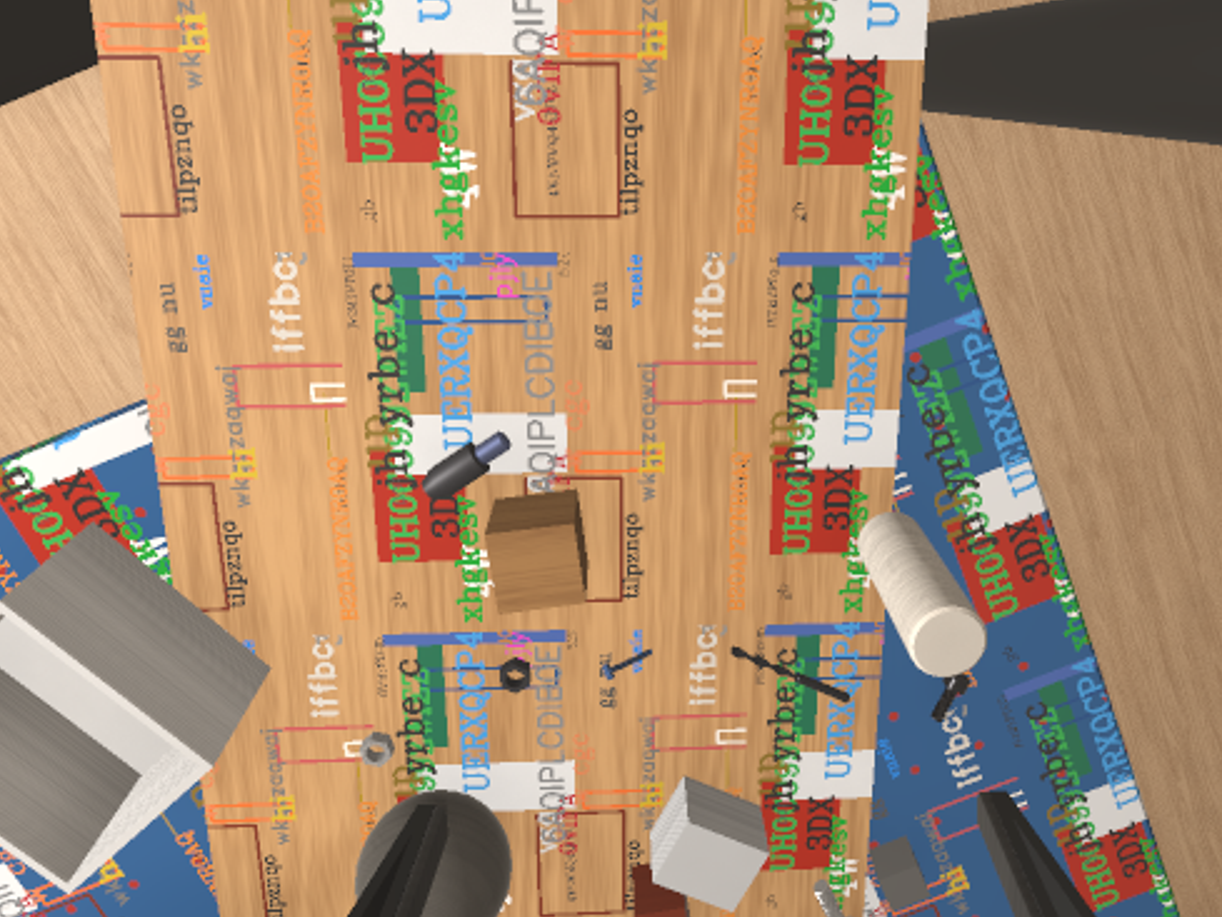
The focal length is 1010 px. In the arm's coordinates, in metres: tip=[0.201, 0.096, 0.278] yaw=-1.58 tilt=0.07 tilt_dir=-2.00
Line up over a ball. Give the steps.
Ball: pixel (461, 873)
Spot straight below the gripper: (649, 315)
Gap right in the image ≈ -0.088 m
Gap up in the image ≈ -0.220 m
Image right, in the arm's axes = (cos(yaw), sin(yaw)) = (cos(-1.58), sin(-1.58)) = (-0.009, -1.000)
Image up, in the arm's axes = (-sin(yaw), cos(yaw)) = (1.000, -0.009)
Move = gap right * image right + gap up * image up = -0.088 * (-0.009, -1.000) + (-0.220) * (1.000, -0.009) = (-0.219, 0.090) m
Goal = tip + move = (0.201, 0.096) + (-0.219, 0.090) = (-0.018, 0.186) m
Distance to move = sqrt((-0.219)^2 + 0.090^2) = 0.237 m
Lined up before moving (within 0.02 m)? 0.237 >= 0.02, so no
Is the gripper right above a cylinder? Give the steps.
Cylinder: pixel (920, 595)
Spot straight below the gripper: (649, 315)
Gap right in the image ≈ 0.096 m
Gap up in the image ≈ -0.095 m
Image right, in the arm's axes = (cos(yaw), sin(yaw)) = (cos(-1.58), sin(-1.58)) = (-0.009, -1.000)
Image up, in the arm's axes = (-sin(yaw), cos(yaw)) = (1.000, -0.009)
Move = gap right * image right + gap up * image up = 0.096 * (-0.009, -1.000) + (-0.095) * (1.000, -0.009) = (-0.096, -0.095) m
Goal = tip + move = (0.201, 0.096) + (-0.096, -0.095) = (0.105, 0.001) m
Distance to move = sqrt((-0.096)^2 + (-0.095)^2) = 0.135 m
Lined up (within 0.02 m)? 0.135 >= 0.02, so no
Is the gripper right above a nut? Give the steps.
Nut: pixel (516, 668)
Spot straight below the gripper: (649, 315)
Gap right in the image ≈ -0.066 m
Gap up in the image ≈ -0.157 m
Image right, in the arm's axes = (cos(yaw), sin(yaw)) = (cos(-1.58), sin(-1.58)) = (-0.009, -1.000)
Image up, in the arm's axes = (-sin(yaw), cos(yaw)) = (1.000, -0.009)
Move = gap right * image right + gap up * image up = -0.066 * (-0.009, -1.000) + (-0.157) * (1.000, -0.009) = (-0.156, 0.067) m
Goal = tip + move = (0.201, 0.096) + (-0.156, 0.067) = (0.045, 0.163) m
Distance to move = sqrt((-0.156)^2 + 0.067^2) = 0.170 m
Lined up (within 0.02 m)? 0.170 >= 0.02, so no
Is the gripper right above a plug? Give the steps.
Plug: pixel (463, 465)
Spot straight below the gripper: (649, 315)
Gap right in the image ≈ -0.078 m
Gap up in the image ≈ -0.057 m
Image right, in the arm's axes = (cos(yaw), sin(yaw)) = (cos(-1.58), sin(-1.58)) = (-0.009, -1.000)
Image up, in the arm's axes = (-sin(yaw), cos(yaw)) = (1.000, -0.009)
Move = gap right * image right + gap up * image up = -0.078 * (-0.009, -1.000) + (-0.057) * (1.000, -0.009) = (-0.056, 0.079) m
Goal = tip + move = (0.201, 0.096) + (-0.056, 0.079) = (0.145, 0.175) m
Distance to move = sqrt((-0.056)^2 + 0.079^2) = 0.097 m
Lined up (within 0.02 m)? 0.097 >= 0.02, so no
